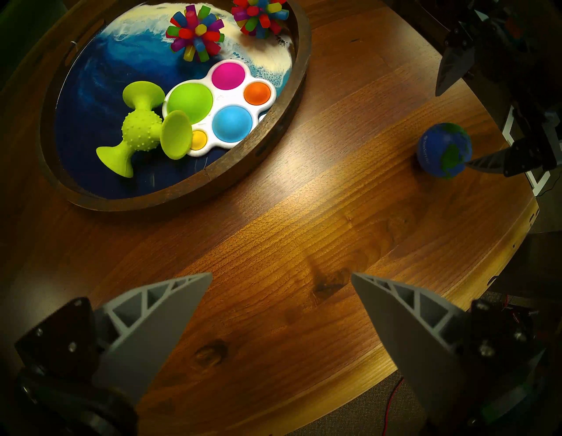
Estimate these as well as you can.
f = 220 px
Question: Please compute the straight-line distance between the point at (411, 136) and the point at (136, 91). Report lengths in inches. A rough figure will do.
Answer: 14 in.

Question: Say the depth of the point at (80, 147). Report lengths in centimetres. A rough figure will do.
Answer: 25 cm.

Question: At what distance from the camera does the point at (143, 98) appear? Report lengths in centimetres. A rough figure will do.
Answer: 22 cm.

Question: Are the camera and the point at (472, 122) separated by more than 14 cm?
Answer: Yep.

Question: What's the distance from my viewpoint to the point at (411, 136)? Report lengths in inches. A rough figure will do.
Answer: 11 in.

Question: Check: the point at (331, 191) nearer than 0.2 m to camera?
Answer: Nope.

